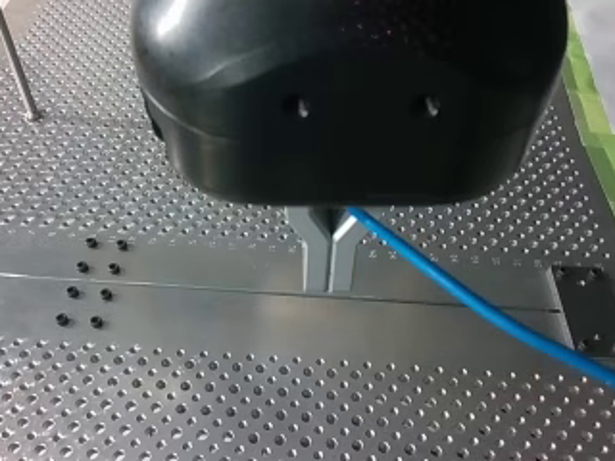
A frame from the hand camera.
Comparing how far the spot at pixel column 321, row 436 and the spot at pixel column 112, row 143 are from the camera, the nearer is the spot at pixel column 321, row 436.
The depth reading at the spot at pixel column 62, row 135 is 675 mm.
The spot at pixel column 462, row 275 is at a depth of 565 mm.
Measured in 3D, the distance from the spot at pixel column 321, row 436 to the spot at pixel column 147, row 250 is 248 mm.
